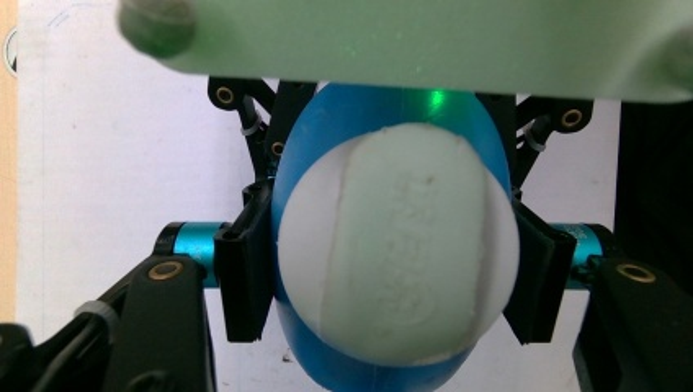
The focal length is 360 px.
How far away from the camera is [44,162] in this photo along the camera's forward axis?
30.6 centimetres

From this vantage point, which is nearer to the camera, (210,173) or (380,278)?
(380,278)

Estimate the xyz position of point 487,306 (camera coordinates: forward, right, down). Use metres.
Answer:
(0.064, 0.026, 0.020)

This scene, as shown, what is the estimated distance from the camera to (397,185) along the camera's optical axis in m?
0.06

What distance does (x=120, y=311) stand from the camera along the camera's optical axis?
0.230 ft

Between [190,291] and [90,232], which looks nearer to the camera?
[190,291]

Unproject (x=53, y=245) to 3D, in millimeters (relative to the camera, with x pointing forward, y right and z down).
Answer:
(307, -256, 43)

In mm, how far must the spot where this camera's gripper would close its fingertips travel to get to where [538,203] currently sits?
220

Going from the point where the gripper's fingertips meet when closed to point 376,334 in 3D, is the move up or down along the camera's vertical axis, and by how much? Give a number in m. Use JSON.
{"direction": "down", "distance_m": 0.017}

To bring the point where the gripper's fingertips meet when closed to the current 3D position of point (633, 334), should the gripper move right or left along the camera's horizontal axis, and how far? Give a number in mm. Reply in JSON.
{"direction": "right", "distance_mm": 36}

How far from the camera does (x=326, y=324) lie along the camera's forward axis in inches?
2.52

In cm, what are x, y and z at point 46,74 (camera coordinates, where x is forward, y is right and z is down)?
(30.4, -25.9, -10.5)

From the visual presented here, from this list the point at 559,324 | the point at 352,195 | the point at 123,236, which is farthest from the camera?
the point at 123,236

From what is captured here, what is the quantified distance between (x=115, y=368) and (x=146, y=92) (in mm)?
306

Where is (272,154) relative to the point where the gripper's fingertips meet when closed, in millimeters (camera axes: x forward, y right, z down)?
(37, -41, -25)

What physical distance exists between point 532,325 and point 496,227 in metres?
0.04

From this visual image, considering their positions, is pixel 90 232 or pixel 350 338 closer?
pixel 350 338

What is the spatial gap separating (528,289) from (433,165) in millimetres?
44

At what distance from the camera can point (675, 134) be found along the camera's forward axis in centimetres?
37.1

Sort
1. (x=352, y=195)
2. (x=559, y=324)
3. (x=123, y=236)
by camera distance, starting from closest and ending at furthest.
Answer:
1. (x=352, y=195)
2. (x=559, y=324)
3. (x=123, y=236)

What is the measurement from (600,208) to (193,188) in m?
0.33

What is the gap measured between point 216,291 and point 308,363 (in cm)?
23.1

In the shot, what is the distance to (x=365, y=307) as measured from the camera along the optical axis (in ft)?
0.20

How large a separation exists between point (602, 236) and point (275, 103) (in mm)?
119

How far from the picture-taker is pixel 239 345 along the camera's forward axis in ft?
0.98

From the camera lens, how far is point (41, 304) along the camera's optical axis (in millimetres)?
309

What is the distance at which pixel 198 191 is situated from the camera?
0.30m
